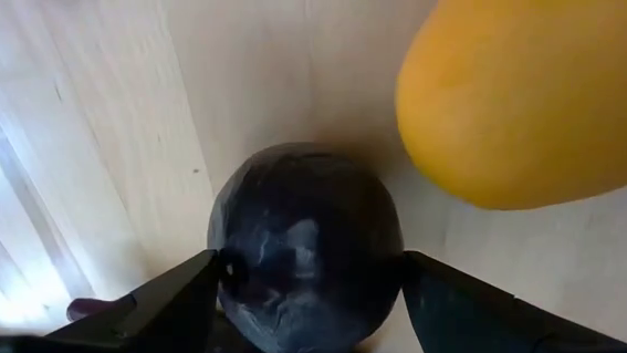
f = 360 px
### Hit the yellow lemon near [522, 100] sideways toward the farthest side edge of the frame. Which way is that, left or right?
left

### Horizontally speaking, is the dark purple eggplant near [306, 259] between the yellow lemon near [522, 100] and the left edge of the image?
yes

